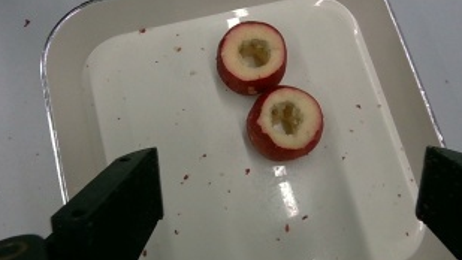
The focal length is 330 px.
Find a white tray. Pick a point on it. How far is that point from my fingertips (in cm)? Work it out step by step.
Where the fingertips would meet: at (285, 160), depth ≈ 11.2 cm
White tray: at (292, 241), depth ≈ 13.8 cm
Ahead = object depth - fingertip depth = 13.8 - 11.2 = 2.6 cm
Right of the fingertips ≈ 0.5 cm
Down from the fingertips ≈ 3.6 cm
Straight-line distance = sqrt(ahead^2 + right^2 + down^2) = sqrt(2.6^2 + 0.5^2 + 3.6^2) = 4.5 cm
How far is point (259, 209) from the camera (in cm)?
13.9
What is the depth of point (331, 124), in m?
0.149
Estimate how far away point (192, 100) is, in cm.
14.5
